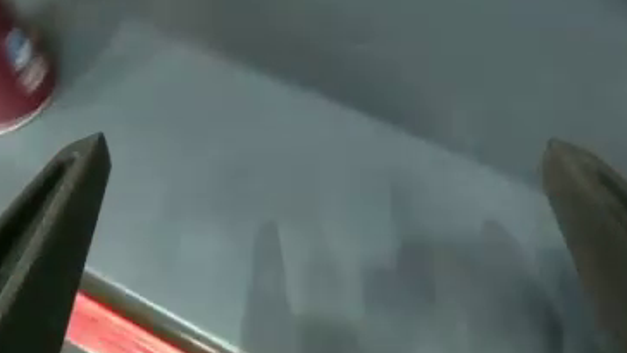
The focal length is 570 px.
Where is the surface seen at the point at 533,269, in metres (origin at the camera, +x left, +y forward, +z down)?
(-0.105, 0.275, 0.045)

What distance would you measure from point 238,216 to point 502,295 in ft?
0.432

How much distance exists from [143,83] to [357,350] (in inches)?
7.36

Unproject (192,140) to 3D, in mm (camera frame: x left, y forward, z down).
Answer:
(66, 301, -20)

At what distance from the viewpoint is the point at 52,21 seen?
0.336 metres

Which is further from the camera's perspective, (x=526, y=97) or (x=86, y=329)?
(x=526, y=97)

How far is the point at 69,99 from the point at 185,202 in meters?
0.096

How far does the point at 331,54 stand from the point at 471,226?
126 mm

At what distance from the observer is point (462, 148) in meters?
0.304

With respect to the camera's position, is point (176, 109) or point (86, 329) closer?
point (86, 329)

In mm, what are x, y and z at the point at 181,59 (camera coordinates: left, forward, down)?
(77, 326, -69)

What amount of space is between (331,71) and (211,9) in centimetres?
8.7

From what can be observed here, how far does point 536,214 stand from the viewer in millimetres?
288

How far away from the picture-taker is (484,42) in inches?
13.19

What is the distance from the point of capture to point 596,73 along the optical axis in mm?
325

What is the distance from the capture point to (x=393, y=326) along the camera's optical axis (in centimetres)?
25.9

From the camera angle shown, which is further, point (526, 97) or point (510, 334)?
point (526, 97)

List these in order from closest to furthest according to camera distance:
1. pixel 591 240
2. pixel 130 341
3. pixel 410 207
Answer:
pixel 591 240
pixel 130 341
pixel 410 207

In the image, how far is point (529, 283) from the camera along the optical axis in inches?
10.68

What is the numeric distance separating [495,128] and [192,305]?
0.604 feet

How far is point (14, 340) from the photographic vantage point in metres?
0.078

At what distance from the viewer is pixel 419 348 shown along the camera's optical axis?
10.02 inches

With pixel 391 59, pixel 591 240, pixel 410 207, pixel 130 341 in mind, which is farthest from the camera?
pixel 391 59
